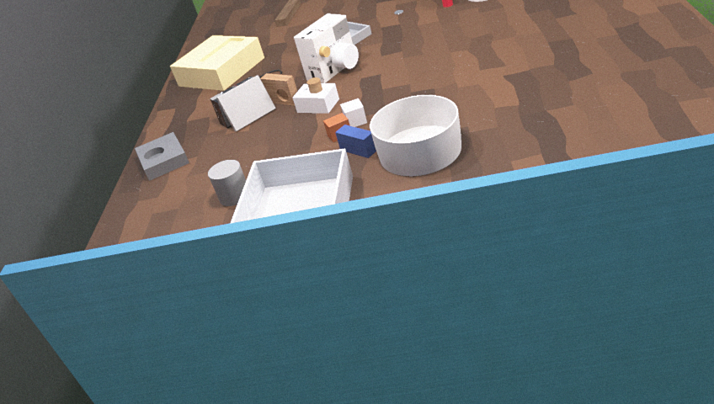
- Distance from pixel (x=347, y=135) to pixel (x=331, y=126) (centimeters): 5.7 centimetres
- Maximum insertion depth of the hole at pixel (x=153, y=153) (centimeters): 1.3 centimetres
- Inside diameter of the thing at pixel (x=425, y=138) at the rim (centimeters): 13.3 centimetres
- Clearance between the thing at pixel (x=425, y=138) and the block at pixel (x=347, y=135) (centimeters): 0.6 centimetres
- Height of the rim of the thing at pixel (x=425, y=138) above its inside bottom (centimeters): 5.6 centimetres
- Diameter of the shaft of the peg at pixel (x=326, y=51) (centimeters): 2.1 centimetres
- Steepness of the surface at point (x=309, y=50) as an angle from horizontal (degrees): 90 degrees
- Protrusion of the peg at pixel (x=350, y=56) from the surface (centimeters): 3.1 centimetres
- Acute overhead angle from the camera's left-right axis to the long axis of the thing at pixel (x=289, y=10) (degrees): 78 degrees
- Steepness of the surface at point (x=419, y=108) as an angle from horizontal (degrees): 89 degrees
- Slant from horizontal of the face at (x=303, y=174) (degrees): 90 degrees
